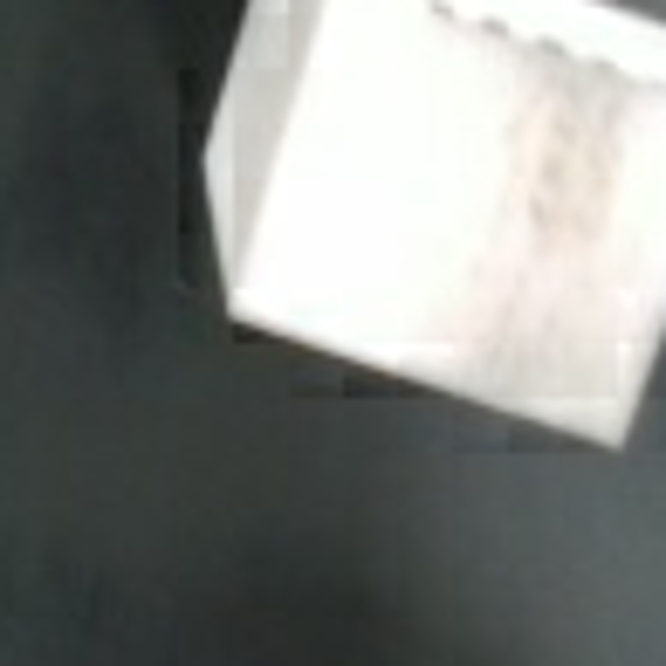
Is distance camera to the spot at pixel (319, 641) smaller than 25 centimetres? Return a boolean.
true
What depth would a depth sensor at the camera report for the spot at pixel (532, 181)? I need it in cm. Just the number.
9.3
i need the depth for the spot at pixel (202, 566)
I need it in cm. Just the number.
13.2
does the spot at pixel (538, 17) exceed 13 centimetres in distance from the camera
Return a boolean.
false
